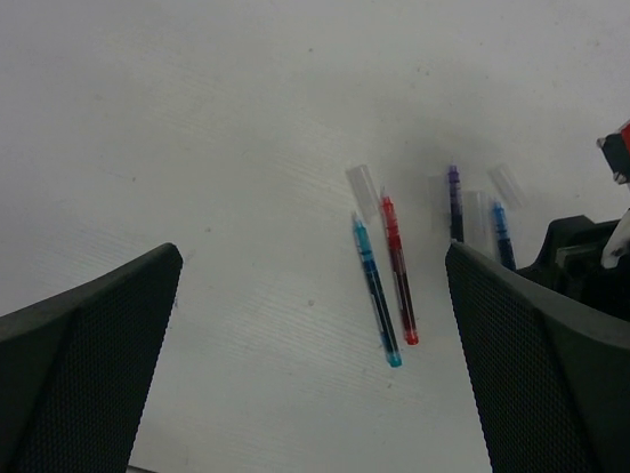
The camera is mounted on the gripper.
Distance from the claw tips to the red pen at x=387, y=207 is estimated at 20.3 cm.
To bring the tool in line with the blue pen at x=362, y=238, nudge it right.
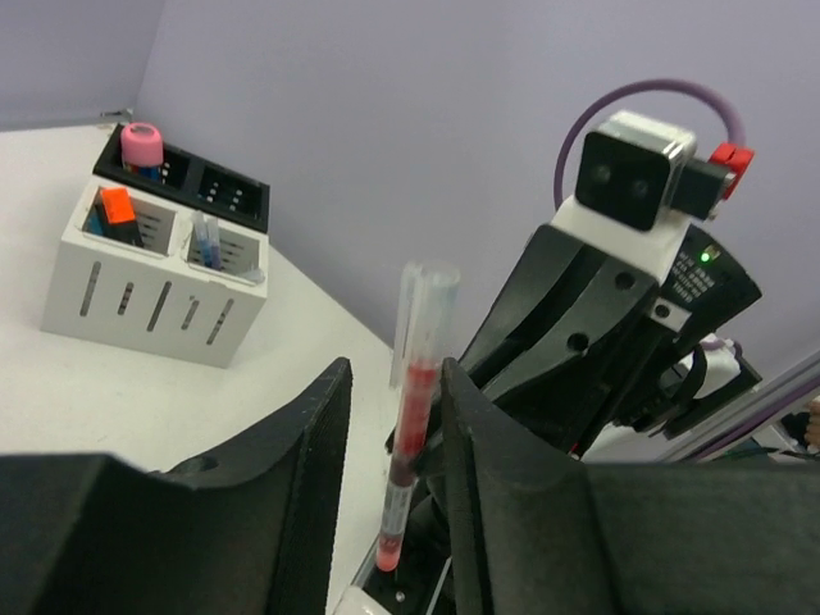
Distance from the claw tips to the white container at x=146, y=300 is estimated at 43.9 cm.
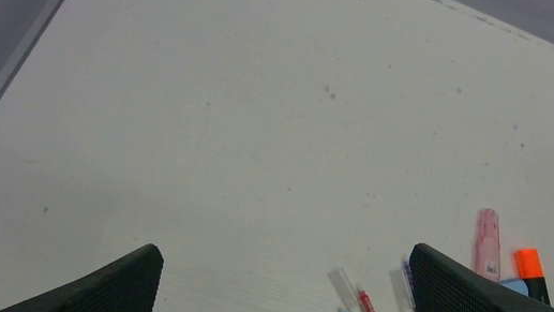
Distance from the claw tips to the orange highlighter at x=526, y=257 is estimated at 41.4 cm.
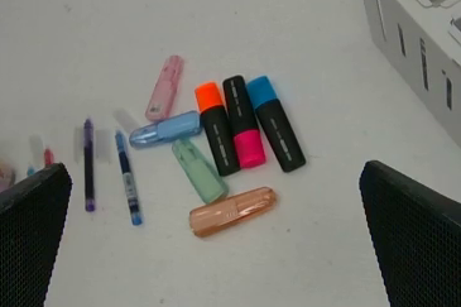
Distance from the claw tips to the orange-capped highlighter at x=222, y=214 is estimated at 32.5 cm.
